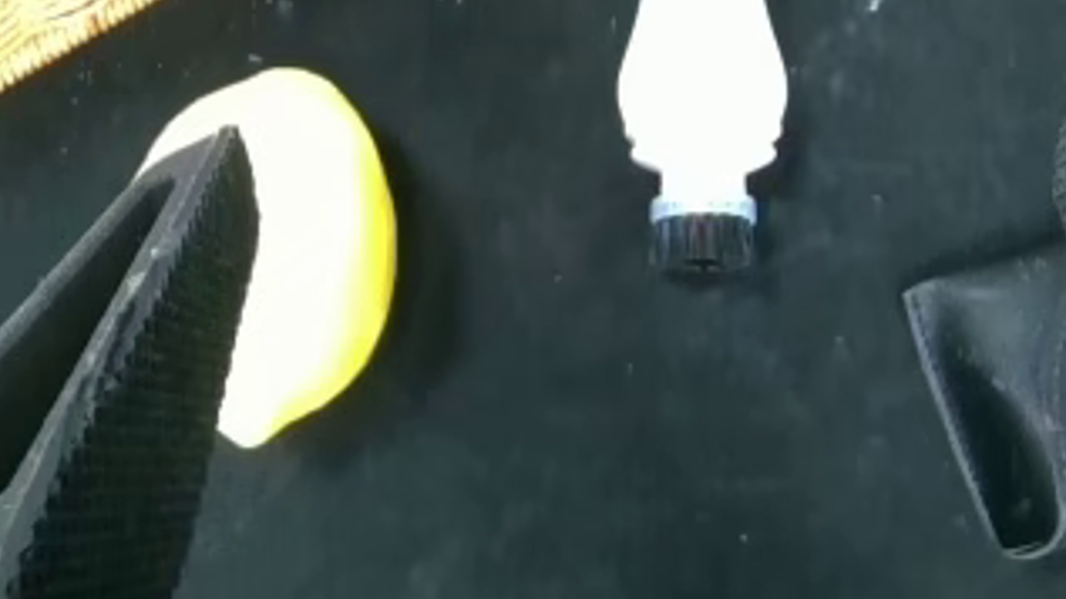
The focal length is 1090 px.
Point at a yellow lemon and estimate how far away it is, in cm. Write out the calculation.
Pixel: (324, 254)
Edge pixels: (243, 81), (329, 403)
Size in pixels = sqrt((329 - 243)^2 + (403 - 81)^2) = 333 px
True size: about 8.0 cm
Depth = focal length * true size / size in pixels = 1090 * 8.0 / 333 = 26.2 cm
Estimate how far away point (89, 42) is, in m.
0.308
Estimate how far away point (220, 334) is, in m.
0.107
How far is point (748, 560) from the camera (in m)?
0.275
